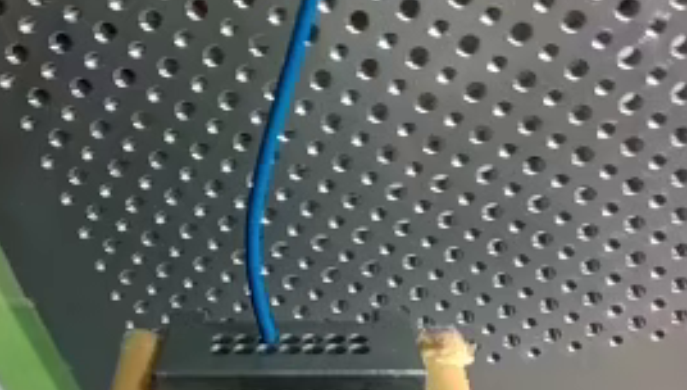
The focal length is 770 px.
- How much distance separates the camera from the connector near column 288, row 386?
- 11.1 cm
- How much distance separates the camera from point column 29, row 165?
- 34.5 cm
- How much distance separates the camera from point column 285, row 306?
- 38.8 cm
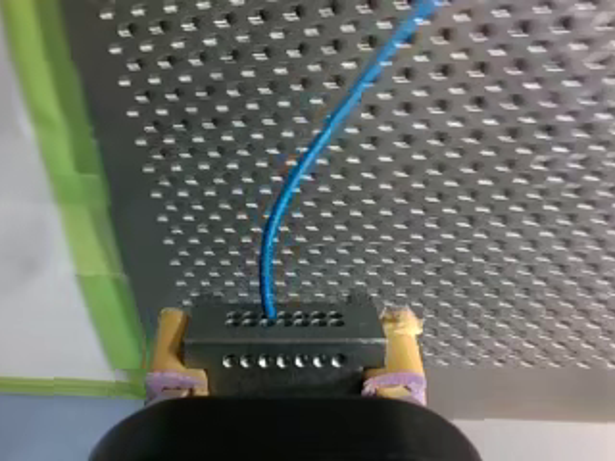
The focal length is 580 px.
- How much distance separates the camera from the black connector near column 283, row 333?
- 11.5 cm
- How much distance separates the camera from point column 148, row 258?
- 43.7 cm
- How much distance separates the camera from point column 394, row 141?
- 35.9 cm
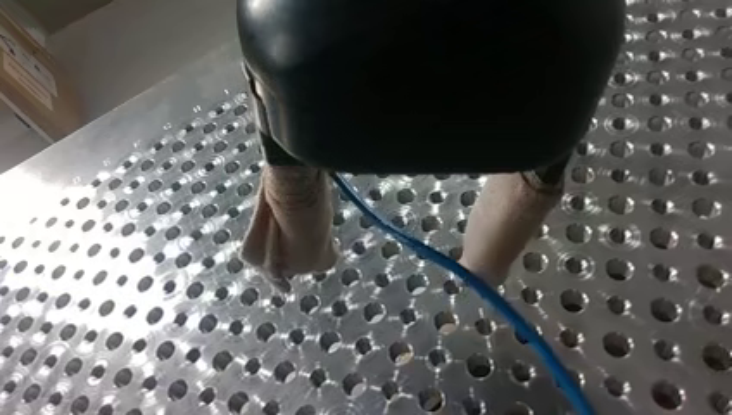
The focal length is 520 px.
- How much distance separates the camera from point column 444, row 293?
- 19.8 cm
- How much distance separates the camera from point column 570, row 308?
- 18.5 cm
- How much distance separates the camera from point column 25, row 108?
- 133.0 cm
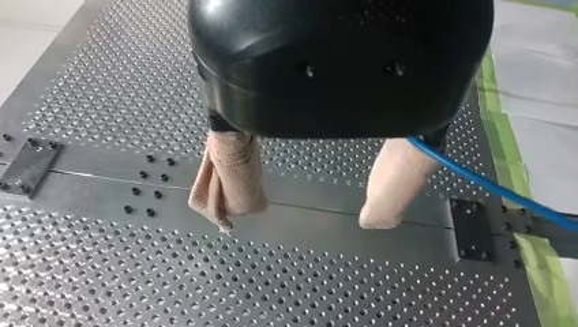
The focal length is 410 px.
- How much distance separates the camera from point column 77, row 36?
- 76.9 cm
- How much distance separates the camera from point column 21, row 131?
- 61.9 cm
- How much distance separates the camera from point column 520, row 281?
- 54.4 cm
